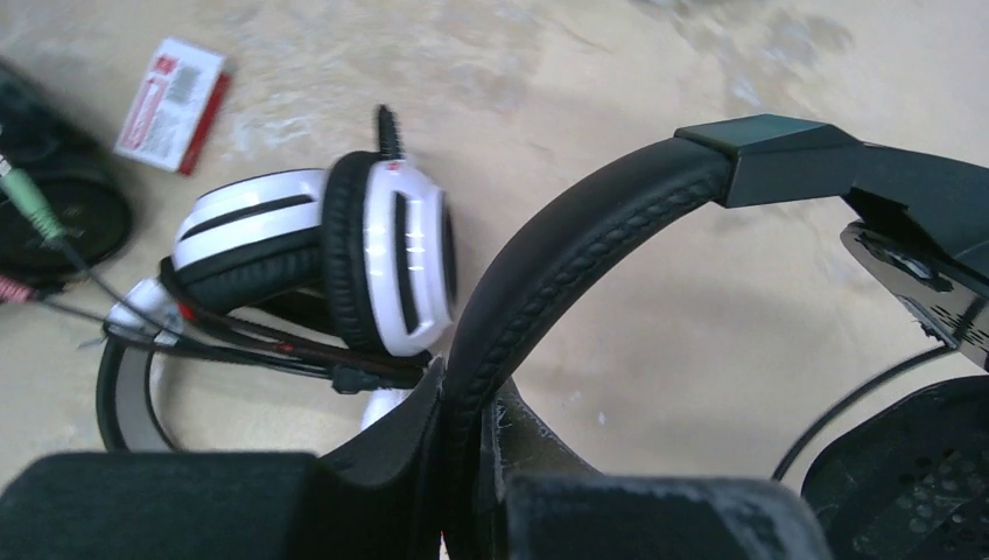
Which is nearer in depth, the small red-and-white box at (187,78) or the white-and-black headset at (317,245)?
Of the small red-and-white box at (187,78) and the white-and-black headset at (317,245), the lower depth value goes to the white-and-black headset.

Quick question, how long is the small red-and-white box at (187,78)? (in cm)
Measured along its longest side, the small red-and-white box at (187,78) is about 7.6 centimetres.

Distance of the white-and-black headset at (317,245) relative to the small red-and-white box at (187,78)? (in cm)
The 3D distance between the small red-and-white box at (187,78) and the white-and-black headset at (317,245) comes to 17.0 centimetres.

